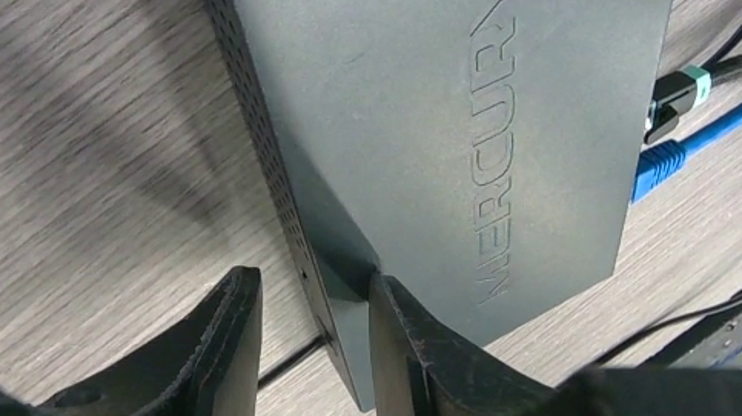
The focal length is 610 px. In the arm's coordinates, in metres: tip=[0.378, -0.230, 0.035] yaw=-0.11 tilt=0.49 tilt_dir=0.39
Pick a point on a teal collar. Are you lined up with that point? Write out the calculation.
Teal collar: at (699, 83)
Where the gripper would land: (313, 279)
Offset right in the picture ≈ 0.135 m
Offset up in the picture ≈ 0.023 m
Picture right, in the arm's axes = (cos(yaw), sin(yaw)) = (cos(-0.11), sin(-0.11)) = (0.994, -0.110)
Picture up, in the arm's axes = (-sin(yaw), cos(yaw)) = (0.110, 0.994)
Move = offset right × picture right + offset up × picture up = 0.135 × (0.994, -0.110) + 0.023 × (0.110, 0.994) = (0.137, 0.008) m
Goal = tip + move = (0.378, -0.230) + (0.137, 0.008) = (0.515, -0.222) m
Distance to move = √(0.137² + 0.008²) = 0.137 m
Lined up (within 0.02 m)? 0.137 ≥ 0.02, so no
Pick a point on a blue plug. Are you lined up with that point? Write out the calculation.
Blue plug: at (659, 160)
Where the gripper would land: (313, 279)
Offset right in the picture ≈ 0.127 m
Offset up in the picture ≈ -0.001 m
Picture right, in the arm's axes = (cos(yaw), sin(yaw)) = (cos(-0.11), sin(-0.11)) = (0.994, -0.110)
Picture up, in the arm's axes = (-sin(yaw), cos(yaw)) = (0.110, 0.994)
Move = offset right × picture right + offset up × picture up = 0.127 × (0.994, -0.110) + (-0.001) × (0.110, 0.994) = (0.126, -0.015) m
Goal = tip + move = (0.378, -0.230) + (0.126, -0.015) = (0.504, -0.245) m
Distance to move = √(0.126² + (-0.015)²) = 0.127 m
Lined up (within 0.02 m)? 0.127 ≥ 0.02, so no
